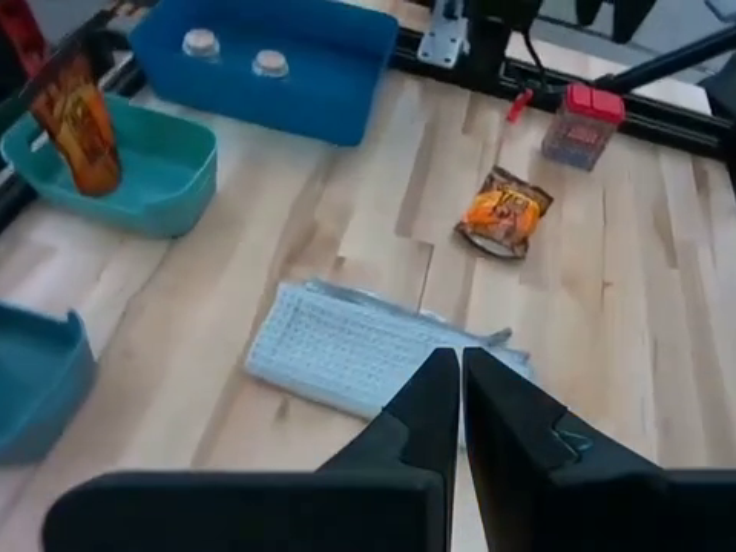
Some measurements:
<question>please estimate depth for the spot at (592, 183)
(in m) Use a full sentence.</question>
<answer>Measured from the camera, the spot at (592, 183) is 0.576 m away.</answer>
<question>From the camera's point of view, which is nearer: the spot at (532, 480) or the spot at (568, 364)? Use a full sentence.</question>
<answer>Between the spot at (532, 480) and the spot at (568, 364), the lens is nearest to the spot at (532, 480).</answer>
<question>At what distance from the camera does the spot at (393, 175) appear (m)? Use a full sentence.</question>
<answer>The depth of the spot at (393, 175) is 0.544 m.</answer>
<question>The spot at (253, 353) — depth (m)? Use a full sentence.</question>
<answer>The z-distance from the camera to the spot at (253, 353) is 0.382 m.</answer>
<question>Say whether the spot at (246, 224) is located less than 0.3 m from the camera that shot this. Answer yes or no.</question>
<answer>No.</answer>
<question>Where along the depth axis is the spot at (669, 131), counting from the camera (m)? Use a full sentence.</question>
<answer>From the lens, the spot at (669, 131) is about 0.634 m away.</answer>
